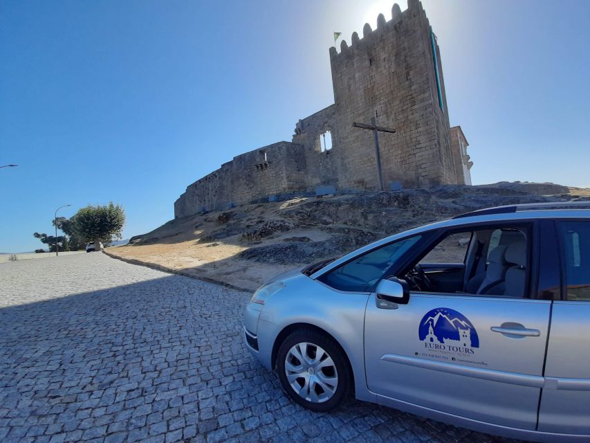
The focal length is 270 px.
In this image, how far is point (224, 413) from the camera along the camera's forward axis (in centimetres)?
203

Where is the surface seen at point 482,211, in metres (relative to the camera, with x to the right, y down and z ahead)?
(1.38, -0.07, 1.98)

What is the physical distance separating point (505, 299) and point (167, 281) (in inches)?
277

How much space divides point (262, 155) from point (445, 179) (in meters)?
17.3

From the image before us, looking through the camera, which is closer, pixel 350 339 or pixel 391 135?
pixel 350 339

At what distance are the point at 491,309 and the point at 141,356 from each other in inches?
129

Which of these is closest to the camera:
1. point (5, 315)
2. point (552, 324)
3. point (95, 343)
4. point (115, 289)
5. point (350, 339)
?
point (552, 324)

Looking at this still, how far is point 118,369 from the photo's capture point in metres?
2.67

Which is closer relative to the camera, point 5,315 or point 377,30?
point 5,315

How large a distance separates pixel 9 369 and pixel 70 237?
7344 centimetres

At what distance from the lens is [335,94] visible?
21703 millimetres

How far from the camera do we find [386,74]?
18.6m

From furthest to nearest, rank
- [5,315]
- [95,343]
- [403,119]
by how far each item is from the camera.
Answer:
1. [403,119]
2. [5,315]
3. [95,343]

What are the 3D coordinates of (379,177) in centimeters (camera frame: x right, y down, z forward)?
(542, -282, 1734)

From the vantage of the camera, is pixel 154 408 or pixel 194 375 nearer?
pixel 154 408

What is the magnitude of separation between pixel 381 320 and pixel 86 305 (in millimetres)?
5443

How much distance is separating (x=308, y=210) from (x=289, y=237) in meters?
3.19

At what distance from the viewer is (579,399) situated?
134 cm

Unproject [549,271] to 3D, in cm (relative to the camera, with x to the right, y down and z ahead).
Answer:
(146, 29, 154)

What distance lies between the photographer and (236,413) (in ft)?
6.66

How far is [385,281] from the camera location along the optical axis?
1.79 meters

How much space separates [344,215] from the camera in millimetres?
13414

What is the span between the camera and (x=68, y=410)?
2.09 m
